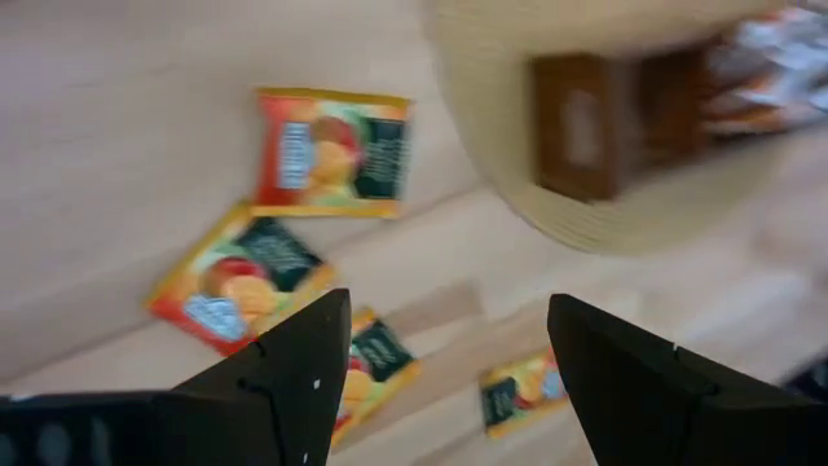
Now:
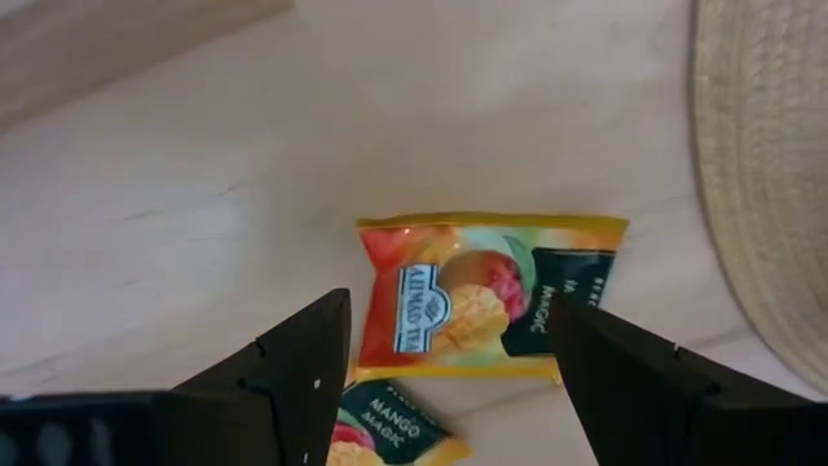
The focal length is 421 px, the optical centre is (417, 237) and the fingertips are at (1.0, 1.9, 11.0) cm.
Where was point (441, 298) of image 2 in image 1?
[309, 148]
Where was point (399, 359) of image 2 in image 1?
[283, 195]
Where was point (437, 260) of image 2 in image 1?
[306, 121]
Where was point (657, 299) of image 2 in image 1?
[433, 159]
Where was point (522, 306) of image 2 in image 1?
[358, 158]
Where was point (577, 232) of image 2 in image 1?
[382, 103]
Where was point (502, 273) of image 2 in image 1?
[345, 134]
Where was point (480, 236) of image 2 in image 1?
[331, 107]
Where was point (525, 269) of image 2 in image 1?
[358, 132]
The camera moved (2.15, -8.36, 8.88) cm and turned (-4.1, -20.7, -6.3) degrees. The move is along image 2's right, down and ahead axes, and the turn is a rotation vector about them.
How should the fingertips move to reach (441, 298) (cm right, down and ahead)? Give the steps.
Match in image 1: (309, 148)
Lens distortion: small
Without the rotation = (309, 148) rotated by (4.1, 20.7, 6.3) degrees = (475, 115)
Shift in y = 115 − 298 = -183 px
Pixels from centre = 115 − 237 = -122 px
Depth = (focal length × move down − pixels from centre × move ahead) ÷ shift = (421 × (-8.36) − (-122) × 8.88) ÷ (-183) = (-3519.56 − (-1083.36)) ÷ (-183) = -2436.2 ÷ (-183) = 13.3 cm
Right of the camera = (x − centre x) × depth ÷ focal length = (441 − 417) × 13.3 ÷ 421 = 0.8 cm
Down from the camera = (y − centre y) × depth ÷ focal length = (298 − 237) × 13.3 ÷ 421 = 1.9 cm
Offset = (right, down, depth) − fingertips = (0.8, 1.9, 13.3) − (1.0, 1.9, 11.0) = (-0.2, 0.0, 2.3) cm
Would closing now pinch that exact spot? no
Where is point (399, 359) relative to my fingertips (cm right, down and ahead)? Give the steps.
Match in image 1: (283, 195)
Lens distortion: small
Without the rotation = (283, 195) rotated by (4.1, 20.7, 6.3) degrees = (445, 161)
Shift in y = 161 − 359 = -198 px
Pixels from centre = 161 − 237 = -76 px
Depth = (focal length × move down − pixels from centre × move ahead) ÷ shift = (421 × (-8.36) − (-76) × 8.88) ÷ (-198) = (-3519.56 − (-674.88)) ÷ (-198) = -2844.68 ÷ (-198) = 14.4 cm
Right of the camera = (x − centre x) × depth ÷ focal length = (399 − 417) × 14.4 ÷ 421 = -0.6 cm
Down from the camera = (y − centre y) × depth ÷ focal length = (359 − 237) × 14.4 ÷ 421 = 4.2 cm
Offset = (right, down, depth) − fingertips = (-0.6, 4.2, 14.4) − (1.0, 1.9, 11.0) = (-1.6, 2.3, 3.4) cm
Would closing now pinch that exact spot? no
